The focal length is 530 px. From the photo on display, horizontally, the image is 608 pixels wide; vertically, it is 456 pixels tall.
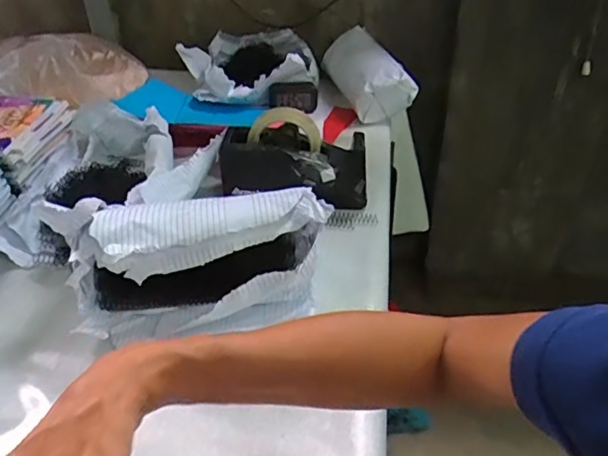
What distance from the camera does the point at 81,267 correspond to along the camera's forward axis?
1.764ft

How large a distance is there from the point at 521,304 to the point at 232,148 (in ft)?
3.46

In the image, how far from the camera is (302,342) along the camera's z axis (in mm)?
335

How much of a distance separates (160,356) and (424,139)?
100.0 centimetres

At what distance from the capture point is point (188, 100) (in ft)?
3.29

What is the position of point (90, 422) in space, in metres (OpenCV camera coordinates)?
(-0.104, 0.095, 0.260)

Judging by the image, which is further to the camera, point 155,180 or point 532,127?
point 532,127

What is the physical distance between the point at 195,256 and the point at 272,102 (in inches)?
21.58

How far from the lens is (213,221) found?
0.54 metres

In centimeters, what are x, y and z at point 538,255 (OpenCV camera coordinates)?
(62.5, 7.4, 142.2)

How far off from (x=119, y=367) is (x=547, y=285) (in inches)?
55.29

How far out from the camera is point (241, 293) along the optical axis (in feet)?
1.84

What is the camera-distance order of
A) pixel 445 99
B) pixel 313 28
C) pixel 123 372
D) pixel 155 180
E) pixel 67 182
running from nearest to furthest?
pixel 123 372 → pixel 155 180 → pixel 67 182 → pixel 445 99 → pixel 313 28

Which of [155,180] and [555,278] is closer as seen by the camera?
[155,180]

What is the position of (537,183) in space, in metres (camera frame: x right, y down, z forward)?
(0.570, -0.109, 1.300)

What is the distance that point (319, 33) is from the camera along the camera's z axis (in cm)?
122.5

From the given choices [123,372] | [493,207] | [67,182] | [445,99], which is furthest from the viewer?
[493,207]

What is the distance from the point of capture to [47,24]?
1.30 m

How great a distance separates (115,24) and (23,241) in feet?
2.49

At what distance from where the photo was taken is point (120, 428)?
10.44 inches

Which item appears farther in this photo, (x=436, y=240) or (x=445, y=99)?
(x=436, y=240)

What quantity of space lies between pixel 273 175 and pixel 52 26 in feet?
2.97

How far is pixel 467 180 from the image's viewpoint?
1.30 metres
